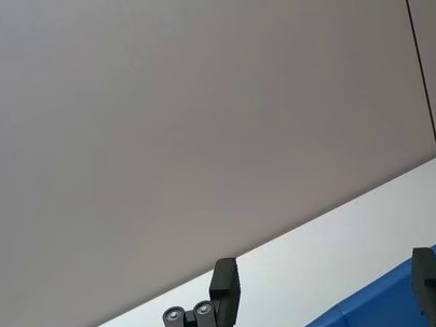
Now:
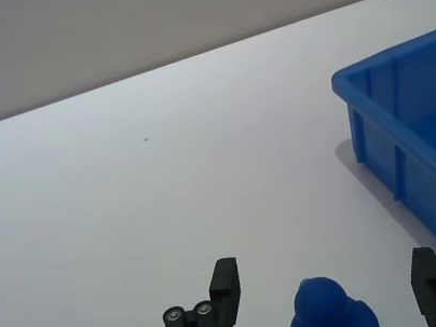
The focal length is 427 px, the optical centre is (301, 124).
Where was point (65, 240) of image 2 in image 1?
out of view
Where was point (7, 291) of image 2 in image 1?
out of view
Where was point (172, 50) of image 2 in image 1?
[163, 278]
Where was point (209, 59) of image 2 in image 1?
[197, 287]
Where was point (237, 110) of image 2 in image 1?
out of view
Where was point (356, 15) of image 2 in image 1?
[335, 224]
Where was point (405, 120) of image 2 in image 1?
out of view
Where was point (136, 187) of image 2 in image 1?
out of view
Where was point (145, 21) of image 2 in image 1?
[137, 257]
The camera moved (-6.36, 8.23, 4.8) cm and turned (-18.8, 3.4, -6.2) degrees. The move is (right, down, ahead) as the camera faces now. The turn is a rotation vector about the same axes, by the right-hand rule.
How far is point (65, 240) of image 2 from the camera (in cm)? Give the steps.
Match in image 1: out of view, so can't triangulate
Estimated depth: about 29.3 cm
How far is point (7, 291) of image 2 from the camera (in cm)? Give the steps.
Match in image 1: out of view, so can't triangulate
Estimated depth: about 26.3 cm
